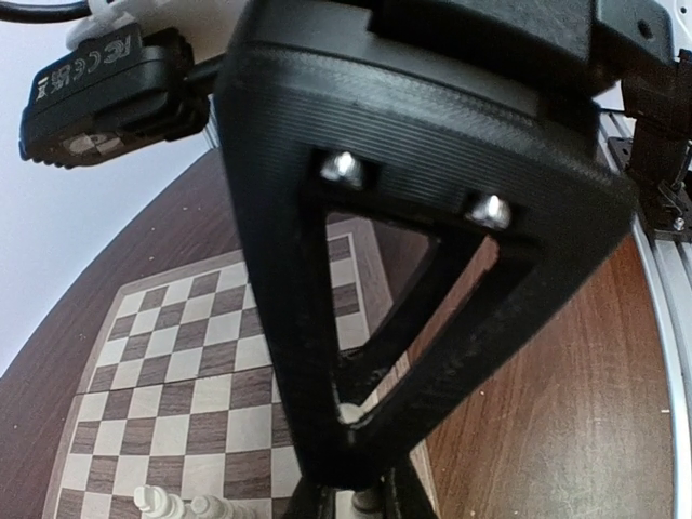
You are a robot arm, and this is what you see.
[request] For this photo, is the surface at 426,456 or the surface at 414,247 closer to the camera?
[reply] surface at 426,456
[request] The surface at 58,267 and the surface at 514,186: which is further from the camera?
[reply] surface at 58,267
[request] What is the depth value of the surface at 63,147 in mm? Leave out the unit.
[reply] 76
